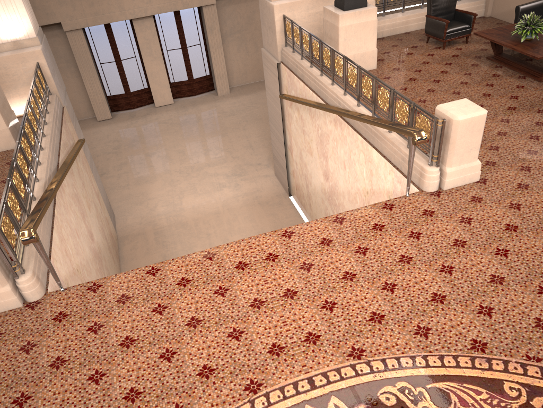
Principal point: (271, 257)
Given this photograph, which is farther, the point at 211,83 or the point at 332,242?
the point at 211,83

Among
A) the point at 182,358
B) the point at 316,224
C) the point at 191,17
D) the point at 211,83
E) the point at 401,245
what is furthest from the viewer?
the point at 211,83

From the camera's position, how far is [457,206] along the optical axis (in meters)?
4.86

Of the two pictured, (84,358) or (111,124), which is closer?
(84,358)

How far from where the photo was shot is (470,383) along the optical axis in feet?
10.8

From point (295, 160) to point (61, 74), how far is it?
30.1 feet

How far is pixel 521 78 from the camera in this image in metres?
7.11

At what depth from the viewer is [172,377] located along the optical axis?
11.8ft

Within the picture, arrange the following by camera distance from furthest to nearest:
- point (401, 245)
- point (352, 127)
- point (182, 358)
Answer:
point (352, 127), point (401, 245), point (182, 358)

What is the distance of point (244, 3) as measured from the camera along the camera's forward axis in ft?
48.4

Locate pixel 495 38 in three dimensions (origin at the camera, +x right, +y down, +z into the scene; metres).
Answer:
(3.49, -3.41, 7.29)

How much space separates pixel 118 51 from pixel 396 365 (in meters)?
14.1

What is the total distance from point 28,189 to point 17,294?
1434 mm

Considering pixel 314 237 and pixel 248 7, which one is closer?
pixel 314 237

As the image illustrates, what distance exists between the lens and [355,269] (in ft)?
14.1

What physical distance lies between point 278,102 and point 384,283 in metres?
6.28

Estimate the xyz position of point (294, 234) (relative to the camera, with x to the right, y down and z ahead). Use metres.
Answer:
(0.24, -0.24, 4.78)

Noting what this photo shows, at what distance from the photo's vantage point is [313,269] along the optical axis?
4.35 m

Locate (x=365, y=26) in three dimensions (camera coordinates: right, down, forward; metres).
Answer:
(1.52, -3.72, 7.54)

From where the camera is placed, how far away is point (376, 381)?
3.39m

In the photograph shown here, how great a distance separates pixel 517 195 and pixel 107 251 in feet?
21.7

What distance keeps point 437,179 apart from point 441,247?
986 mm

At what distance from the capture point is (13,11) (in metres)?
7.35
